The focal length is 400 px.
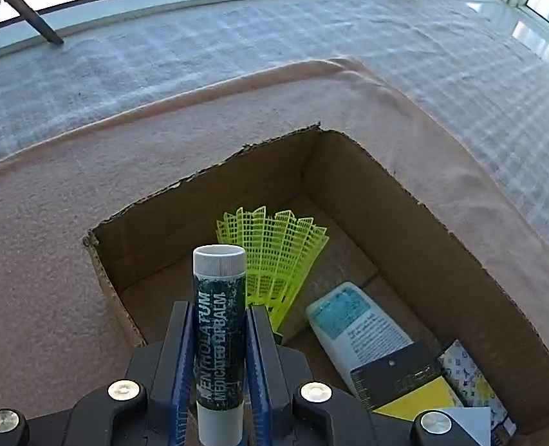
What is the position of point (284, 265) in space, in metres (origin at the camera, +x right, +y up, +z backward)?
(0.005, -0.021, -0.195)

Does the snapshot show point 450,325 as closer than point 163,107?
Yes

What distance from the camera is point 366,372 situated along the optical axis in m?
0.189

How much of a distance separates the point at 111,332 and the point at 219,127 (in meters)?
0.190

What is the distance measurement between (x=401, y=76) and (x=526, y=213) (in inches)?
8.94

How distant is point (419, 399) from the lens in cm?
18.3

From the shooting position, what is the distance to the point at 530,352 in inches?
7.68

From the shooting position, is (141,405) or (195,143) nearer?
(141,405)

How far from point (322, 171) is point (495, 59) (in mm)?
585

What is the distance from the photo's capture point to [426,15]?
0.657 m

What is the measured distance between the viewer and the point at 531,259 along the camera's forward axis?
1.047 ft

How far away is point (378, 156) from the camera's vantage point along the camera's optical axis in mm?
347

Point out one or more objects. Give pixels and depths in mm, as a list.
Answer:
- lip balm stick (218, 330): 109 mm

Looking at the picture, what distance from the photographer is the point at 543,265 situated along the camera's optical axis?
12.54 inches

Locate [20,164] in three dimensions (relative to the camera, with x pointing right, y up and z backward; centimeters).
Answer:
(-19.3, 4.4, -25.6)

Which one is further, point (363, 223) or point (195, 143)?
point (195, 143)

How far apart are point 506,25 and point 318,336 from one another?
1.058m

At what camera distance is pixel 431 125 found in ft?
1.293
